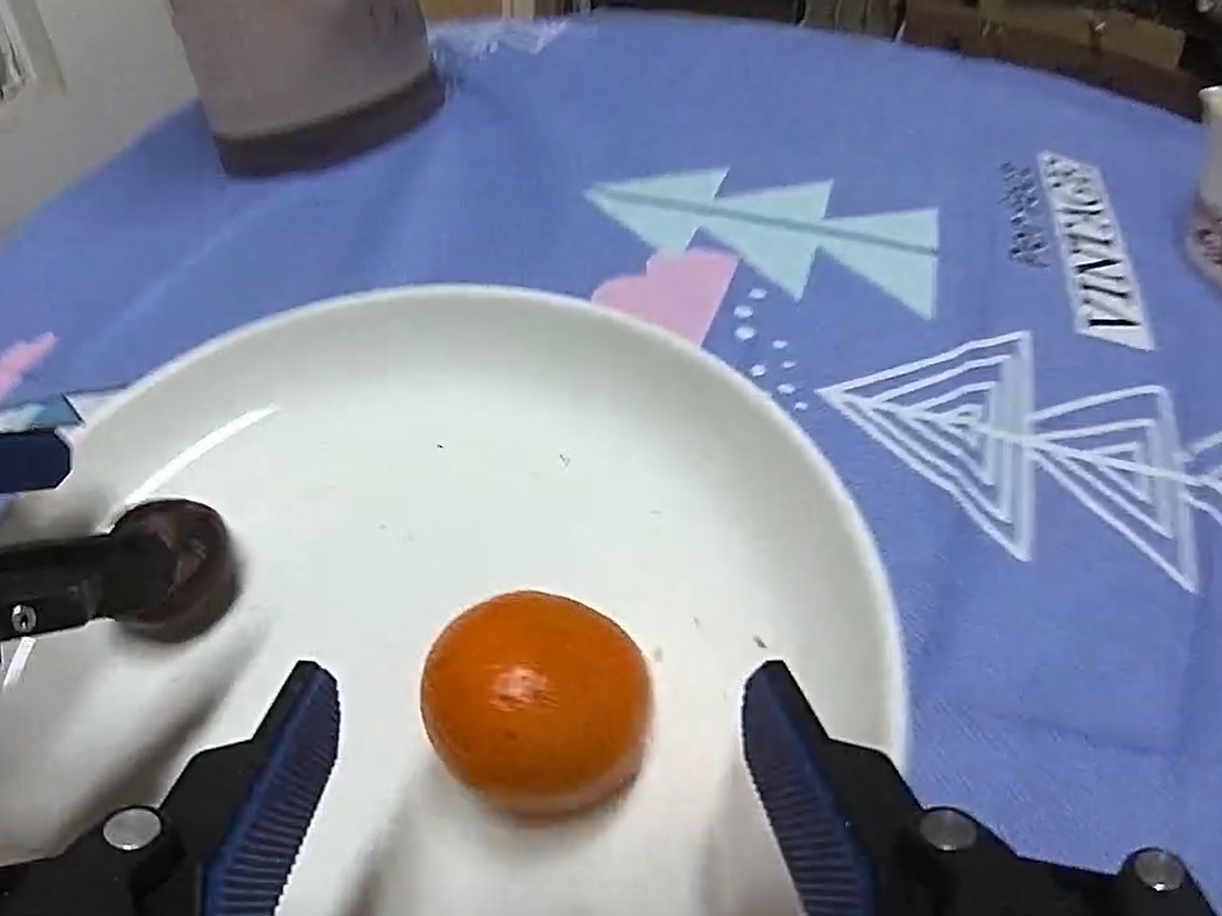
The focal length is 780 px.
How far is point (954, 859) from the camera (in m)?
0.065
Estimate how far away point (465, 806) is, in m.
0.164
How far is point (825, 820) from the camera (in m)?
0.078
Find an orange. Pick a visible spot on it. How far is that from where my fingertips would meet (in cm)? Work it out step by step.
Where the fingertips would meet: pixel (544, 697), depth ≈ 12.9 cm
Orange: pixel (532, 686), depth ≈ 14.0 cm
Forward = object depth − fingertip depth = 14.0 − 12.9 = 1.1 cm
Right of the fingertips ≈ -0.2 cm
Down from the fingertips ≈ 0.1 cm
Straight-line distance = √(forward² + right² + down²) = √(1.1² + (-0.2)² + 0.1²) = 1.1 cm
